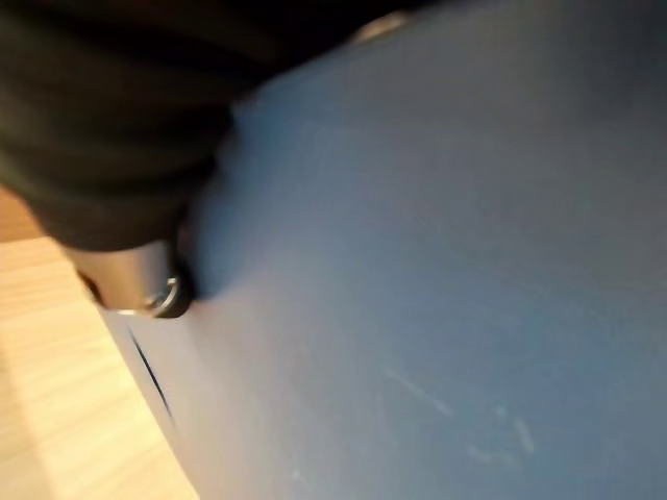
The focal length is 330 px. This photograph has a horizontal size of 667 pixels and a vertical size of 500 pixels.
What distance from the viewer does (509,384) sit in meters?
0.046

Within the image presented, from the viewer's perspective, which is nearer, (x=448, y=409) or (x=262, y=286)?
(x=448, y=409)

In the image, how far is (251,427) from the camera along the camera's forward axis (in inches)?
4.60

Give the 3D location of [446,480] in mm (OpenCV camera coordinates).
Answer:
(26, 44, 67)

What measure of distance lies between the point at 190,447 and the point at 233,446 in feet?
0.215

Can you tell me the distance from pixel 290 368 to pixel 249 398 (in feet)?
0.107

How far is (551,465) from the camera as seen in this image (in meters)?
0.047

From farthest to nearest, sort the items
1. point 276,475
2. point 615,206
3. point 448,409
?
point 276,475 → point 448,409 → point 615,206

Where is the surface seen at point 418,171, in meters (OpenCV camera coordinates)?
(0.013, -0.012, 0.043)

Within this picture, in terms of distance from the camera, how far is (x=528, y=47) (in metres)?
0.031

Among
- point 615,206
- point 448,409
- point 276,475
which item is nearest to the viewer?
point 615,206

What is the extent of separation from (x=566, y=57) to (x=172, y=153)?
0.059 meters

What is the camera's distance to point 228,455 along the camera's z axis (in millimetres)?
150

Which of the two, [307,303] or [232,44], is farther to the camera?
[307,303]

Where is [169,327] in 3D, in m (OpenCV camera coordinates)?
(-0.063, 0.026, 0.139)

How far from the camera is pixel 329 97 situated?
47 millimetres

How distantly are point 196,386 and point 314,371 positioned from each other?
0.086 metres

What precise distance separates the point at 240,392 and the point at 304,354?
0.048 metres

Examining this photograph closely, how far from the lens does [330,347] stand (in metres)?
0.070

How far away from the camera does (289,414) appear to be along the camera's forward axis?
9.4cm

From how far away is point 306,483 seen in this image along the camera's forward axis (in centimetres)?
10.6

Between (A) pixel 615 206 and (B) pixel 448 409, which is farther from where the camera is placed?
(B) pixel 448 409
